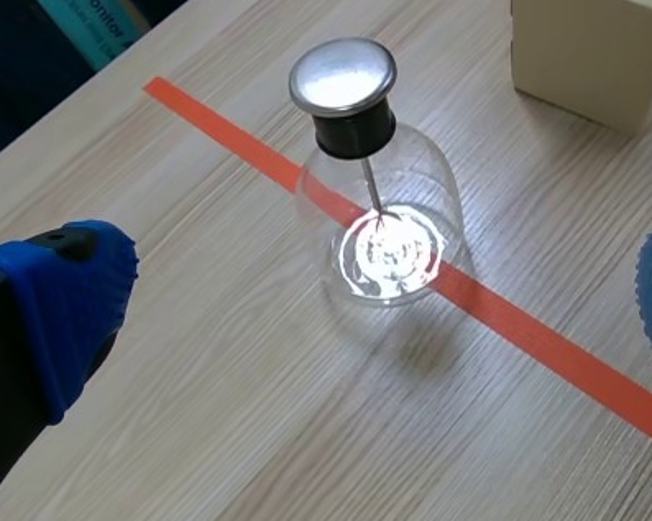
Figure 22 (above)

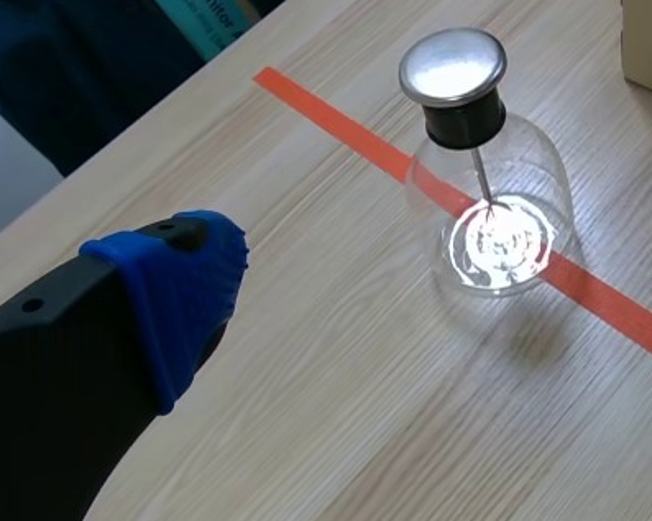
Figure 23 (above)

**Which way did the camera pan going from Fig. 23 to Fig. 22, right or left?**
Right.

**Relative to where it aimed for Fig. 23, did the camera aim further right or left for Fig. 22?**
Right.

